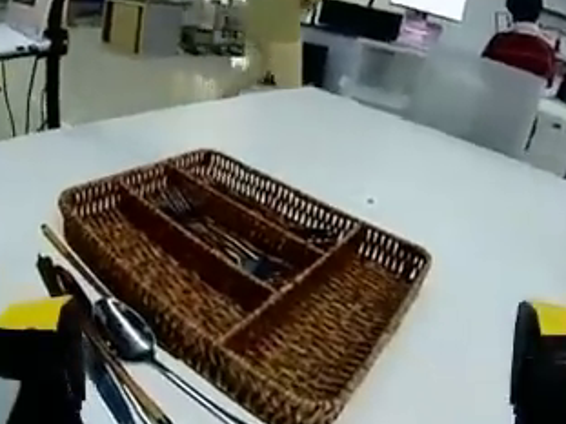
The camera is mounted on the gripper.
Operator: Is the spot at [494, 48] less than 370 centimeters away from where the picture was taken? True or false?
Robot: true
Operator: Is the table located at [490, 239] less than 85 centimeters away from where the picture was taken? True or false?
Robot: true
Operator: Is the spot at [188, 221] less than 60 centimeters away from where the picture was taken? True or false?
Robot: true
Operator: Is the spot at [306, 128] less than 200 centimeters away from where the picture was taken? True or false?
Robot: true
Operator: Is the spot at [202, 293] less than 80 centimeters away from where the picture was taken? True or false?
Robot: true
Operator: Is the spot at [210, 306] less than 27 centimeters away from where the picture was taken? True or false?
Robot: false
